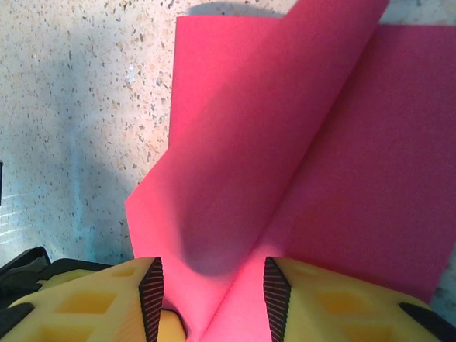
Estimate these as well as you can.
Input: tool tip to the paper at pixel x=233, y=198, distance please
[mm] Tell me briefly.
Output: The distance separating the paper at pixel x=233, y=198 from the fingertips is 23 mm.
